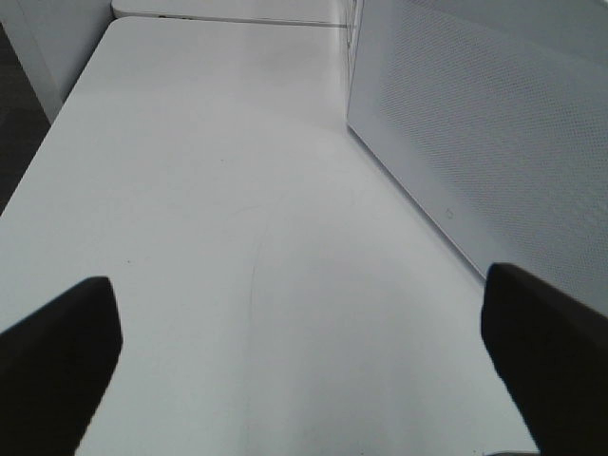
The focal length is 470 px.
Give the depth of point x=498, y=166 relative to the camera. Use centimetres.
35.5 cm
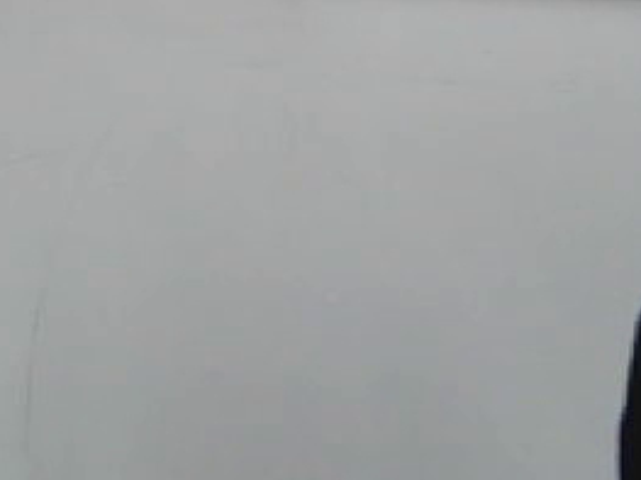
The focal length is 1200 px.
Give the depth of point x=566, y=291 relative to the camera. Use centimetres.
45.7 cm
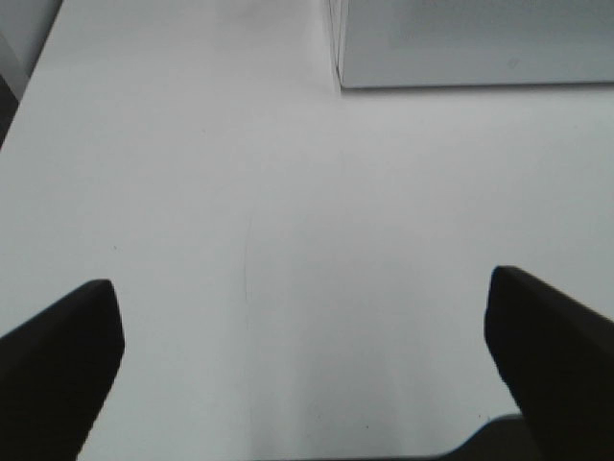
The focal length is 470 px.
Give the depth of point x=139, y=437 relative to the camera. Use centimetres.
33.0 cm
